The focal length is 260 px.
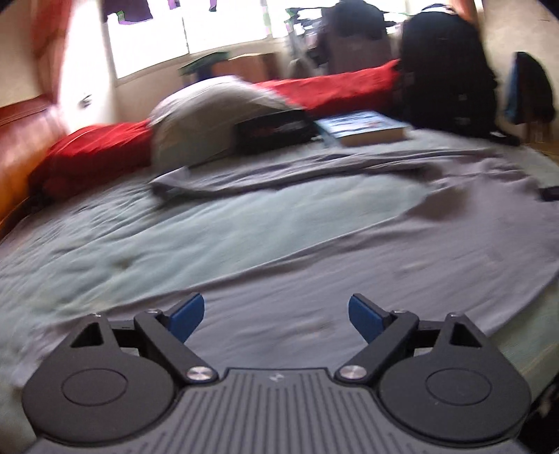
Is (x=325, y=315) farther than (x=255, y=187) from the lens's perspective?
No

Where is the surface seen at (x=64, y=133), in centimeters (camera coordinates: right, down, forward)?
(-124.6, -60.5, 106.6)

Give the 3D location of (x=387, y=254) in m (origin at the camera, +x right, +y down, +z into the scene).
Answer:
(0.109, 0.019, 0.240)

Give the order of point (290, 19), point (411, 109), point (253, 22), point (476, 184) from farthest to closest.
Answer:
point (253, 22) → point (290, 19) → point (411, 109) → point (476, 184)

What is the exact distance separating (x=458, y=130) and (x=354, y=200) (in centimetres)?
56.5

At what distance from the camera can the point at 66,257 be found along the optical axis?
34.4cm

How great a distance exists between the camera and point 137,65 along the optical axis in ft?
6.115

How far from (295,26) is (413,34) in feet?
4.578

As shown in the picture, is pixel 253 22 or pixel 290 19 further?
pixel 253 22

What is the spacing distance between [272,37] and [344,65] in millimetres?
916

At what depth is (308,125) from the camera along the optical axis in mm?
628

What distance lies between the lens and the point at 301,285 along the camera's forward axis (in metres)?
0.230

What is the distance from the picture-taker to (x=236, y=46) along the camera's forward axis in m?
1.920

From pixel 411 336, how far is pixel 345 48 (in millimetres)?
2025

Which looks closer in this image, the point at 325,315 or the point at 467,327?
the point at 467,327

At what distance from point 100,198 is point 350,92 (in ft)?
2.838

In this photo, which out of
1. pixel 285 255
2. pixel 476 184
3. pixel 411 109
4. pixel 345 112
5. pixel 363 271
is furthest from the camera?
pixel 345 112

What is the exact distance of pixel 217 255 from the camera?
0.956ft

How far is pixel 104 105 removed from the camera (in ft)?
5.705

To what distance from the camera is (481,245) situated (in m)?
0.218

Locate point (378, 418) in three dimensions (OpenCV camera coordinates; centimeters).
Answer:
(2.2, 3.9, 4.3)

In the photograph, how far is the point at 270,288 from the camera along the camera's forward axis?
23.4cm

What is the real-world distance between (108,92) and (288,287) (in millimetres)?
2612
